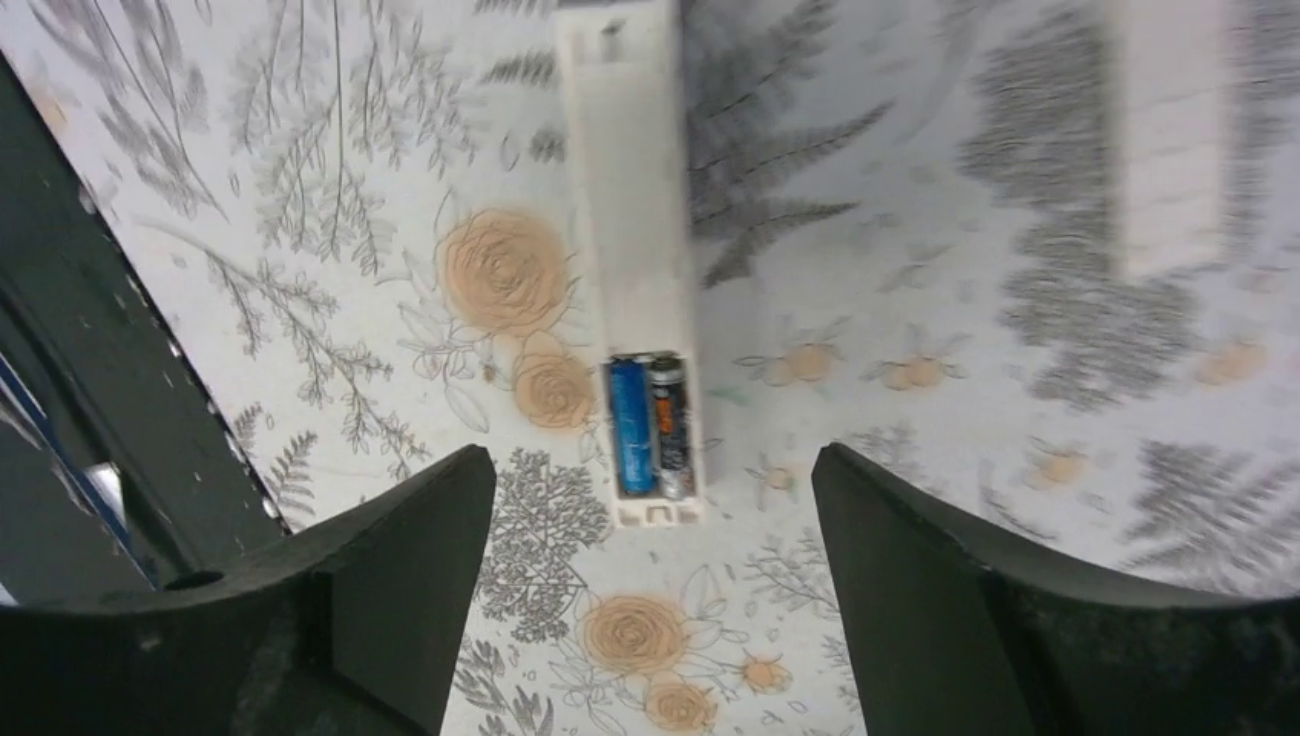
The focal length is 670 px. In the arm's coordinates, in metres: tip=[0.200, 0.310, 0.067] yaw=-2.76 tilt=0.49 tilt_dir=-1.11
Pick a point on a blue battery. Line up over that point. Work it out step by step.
Blue battery: at (629, 405)
Where the gripper would land: (661, 380)
Offset right in the picture ≈ -0.010 m
Offset up in the picture ≈ -0.008 m
Picture right, in the arm's axes = (cos(yaw), sin(yaw)) = (cos(-2.76), sin(-2.76)) = (-0.928, -0.372)
Picture up, in the arm's axes = (-sin(yaw), cos(yaw)) = (0.372, -0.928)
Move = offset right × picture right + offset up × picture up = -0.010 × (-0.928, -0.372) + (-0.008) × (0.372, -0.928) = (0.006, 0.011) m
New position = tip + move = (0.200, 0.310) + (0.006, 0.011) = (0.206, 0.321) m
Distance to move = √(0.006² + 0.011²) = 0.013 m
Lined up before the move (within 0.02 m)? 0.013 < 0.02, so yes
